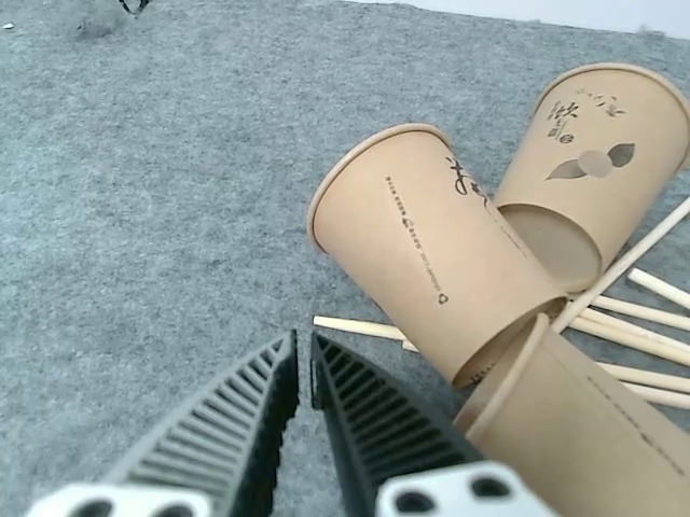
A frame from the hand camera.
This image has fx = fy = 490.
[request] If the camera's view of one object were obstructed by the other after lining them up, which would be getting obstructed, the tipped-over paper cup at pixel (599, 455) or the outer cup at pixel (401, 215)?
[reply] the outer cup
[request] If the tipped-over paper cup at pixel (599, 455) were pushed straight away from the outer cup at pixel (401, 215), which way would it move from the camera's view, right or left?
[reply] right
[request] For a time-of-flight sensor at the lens, would the tipped-over paper cup at pixel (599, 455) or the outer cup at pixel (401, 215) return its echo later? Answer the tipped-over paper cup at pixel (599, 455) or the outer cup at pixel (401, 215).
[reply] the outer cup
[request] Which way, left or right in the image, would the tipped-over paper cup at pixel (599, 455) be shoved if the outer cup at pixel (401, 215) were pushed straight into it?
[reply] right
